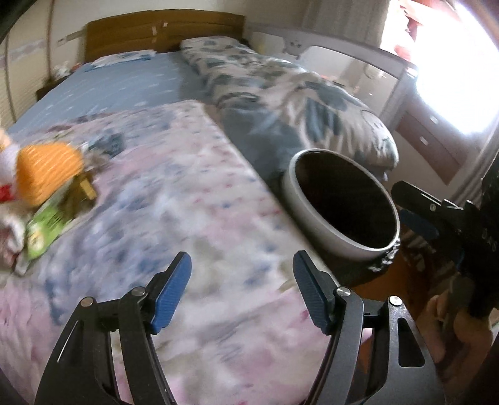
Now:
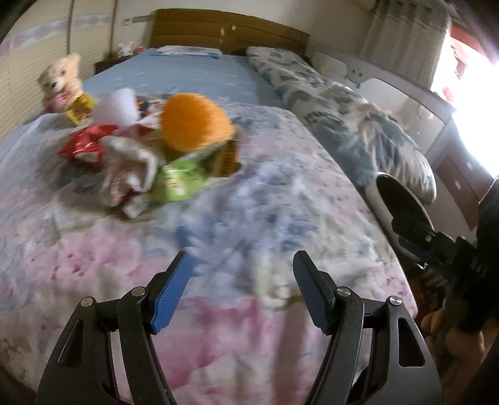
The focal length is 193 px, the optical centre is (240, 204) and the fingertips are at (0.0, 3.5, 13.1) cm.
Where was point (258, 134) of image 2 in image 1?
[138, 145]
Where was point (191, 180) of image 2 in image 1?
[50, 230]
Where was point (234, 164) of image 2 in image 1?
[83, 200]
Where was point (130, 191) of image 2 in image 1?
[12, 253]
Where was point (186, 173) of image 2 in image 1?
[46, 224]
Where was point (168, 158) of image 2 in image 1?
[31, 212]
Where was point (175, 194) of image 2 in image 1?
[34, 251]
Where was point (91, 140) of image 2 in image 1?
out of view
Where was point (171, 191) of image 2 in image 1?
[30, 249]
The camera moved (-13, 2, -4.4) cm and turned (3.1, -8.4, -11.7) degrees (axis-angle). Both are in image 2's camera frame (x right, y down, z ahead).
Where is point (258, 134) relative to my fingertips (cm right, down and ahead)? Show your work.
Same point in image 1: (138, 145)
Lens distortion: too large to triangulate
Depth by eye ≈ 32.6 cm
Right of the camera ≈ 3.2 cm
Down from the camera ≈ -12.5 cm
From the fingertips = (right, down, depth) - fingertips = (3.2, -12.5, 32.6) - (0.0, 3.5, 13.1) = (3.2, -16.0, 19.5) cm
Between the fingers? no
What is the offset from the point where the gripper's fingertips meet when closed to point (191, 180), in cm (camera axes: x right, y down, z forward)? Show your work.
Same point in image 1: (50, 230)
Lens distortion: too large to triangulate
Depth by eye ≈ 19.6 cm
Right of the camera = (x - centre x) * depth / focal length = (191 - 240) * 19.6 / 193 = -5.0 cm
Down from the camera = (y - centre y) * depth / focal length = (180 - 204) * 19.6 / 193 = -2.4 cm
From the fingertips = (right, down, depth) - fingertips = (-5.0, -2.4, 19.6) - (0.0, 3.5, 13.1) = (-5.0, -5.9, 6.5) cm
Between the fingers? no
